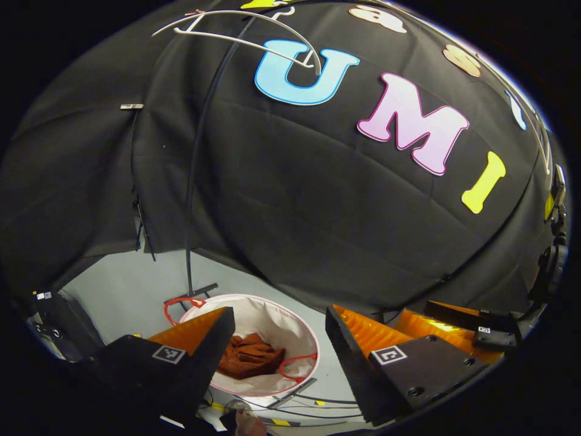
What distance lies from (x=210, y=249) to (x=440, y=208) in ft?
3.62

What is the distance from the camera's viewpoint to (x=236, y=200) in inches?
30.01

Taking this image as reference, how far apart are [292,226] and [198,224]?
0.49 meters

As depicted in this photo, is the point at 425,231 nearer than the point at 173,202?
Yes

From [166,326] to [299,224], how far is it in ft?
2.52

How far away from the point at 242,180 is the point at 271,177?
0.393ft

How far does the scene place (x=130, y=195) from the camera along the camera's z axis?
69.5 cm

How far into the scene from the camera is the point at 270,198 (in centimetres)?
71.7

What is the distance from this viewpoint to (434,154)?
1.574 feet

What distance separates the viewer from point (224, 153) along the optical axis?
0.66m

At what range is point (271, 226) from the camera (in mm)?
788

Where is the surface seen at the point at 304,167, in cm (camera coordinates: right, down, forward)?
(4.8, -19.1, 62.4)

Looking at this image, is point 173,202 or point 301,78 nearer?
point 301,78

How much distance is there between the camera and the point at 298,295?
0.96 m

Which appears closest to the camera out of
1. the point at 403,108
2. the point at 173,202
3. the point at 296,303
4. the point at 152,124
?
the point at 403,108

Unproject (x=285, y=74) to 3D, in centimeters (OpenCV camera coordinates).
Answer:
(-0.6, -51.5, 45.3)

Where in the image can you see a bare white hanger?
(251, 33)

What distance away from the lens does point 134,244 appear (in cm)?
78.8

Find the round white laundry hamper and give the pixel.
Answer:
[281,321]

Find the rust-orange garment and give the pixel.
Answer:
[250,358]
